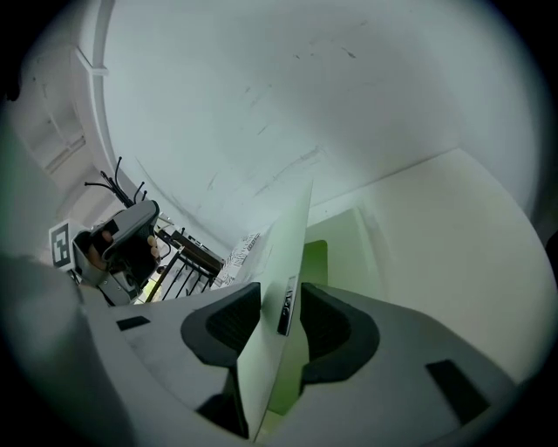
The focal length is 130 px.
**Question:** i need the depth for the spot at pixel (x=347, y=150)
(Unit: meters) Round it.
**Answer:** About 0.25 m

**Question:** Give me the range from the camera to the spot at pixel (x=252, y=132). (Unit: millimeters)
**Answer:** About 291 mm

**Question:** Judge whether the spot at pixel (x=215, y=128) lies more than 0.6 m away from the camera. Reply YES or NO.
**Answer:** NO

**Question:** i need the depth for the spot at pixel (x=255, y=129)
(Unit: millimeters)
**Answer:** About 284 mm

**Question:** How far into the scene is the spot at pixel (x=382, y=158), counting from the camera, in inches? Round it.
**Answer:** About 9 in

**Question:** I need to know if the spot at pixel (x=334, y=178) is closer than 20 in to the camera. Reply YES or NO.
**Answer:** YES

